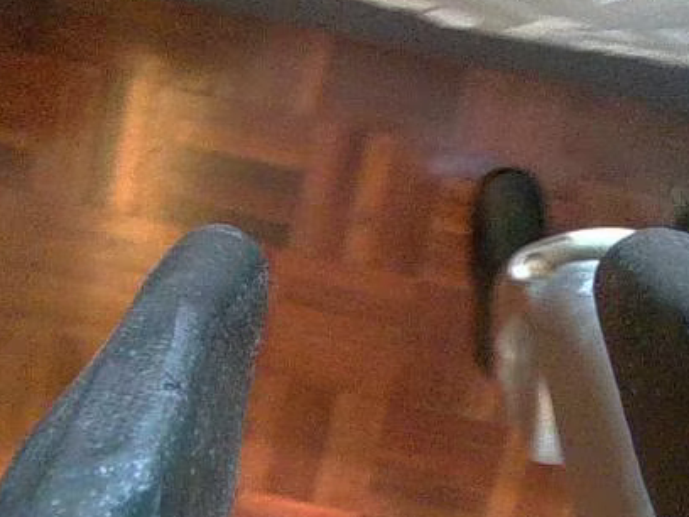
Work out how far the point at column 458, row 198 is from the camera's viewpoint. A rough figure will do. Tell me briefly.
The point at column 458, row 198 is at a depth of 0.66 meters.
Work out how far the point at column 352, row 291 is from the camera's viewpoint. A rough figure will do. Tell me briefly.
The point at column 352, row 291 is at a depth of 0.68 meters.
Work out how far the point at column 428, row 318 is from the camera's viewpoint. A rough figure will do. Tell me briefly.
The point at column 428, row 318 is at a depth of 0.68 meters.
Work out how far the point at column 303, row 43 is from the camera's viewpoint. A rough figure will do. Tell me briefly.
The point at column 303, row 43 is at a depth of 0.63 meters.
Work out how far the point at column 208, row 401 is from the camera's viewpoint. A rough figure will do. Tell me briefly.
The point at column 208, row 401 is at a depth of 0.07 meters.
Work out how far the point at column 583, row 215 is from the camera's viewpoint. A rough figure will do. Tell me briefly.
The point at column 583, row 215 is at a depth of 0.65 meters.
